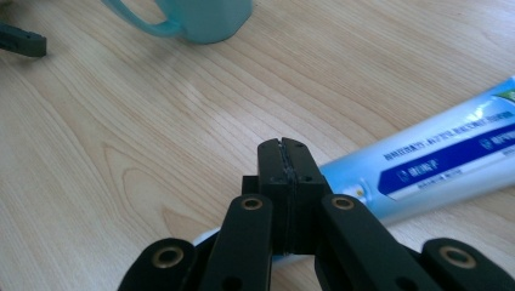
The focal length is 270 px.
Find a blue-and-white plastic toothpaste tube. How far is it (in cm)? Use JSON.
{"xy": [442, 163], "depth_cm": 12.5}
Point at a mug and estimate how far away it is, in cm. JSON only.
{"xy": [204, 21], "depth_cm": 19.5}
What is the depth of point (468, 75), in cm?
17.1
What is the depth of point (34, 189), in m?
0.186
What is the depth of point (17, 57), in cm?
24.7
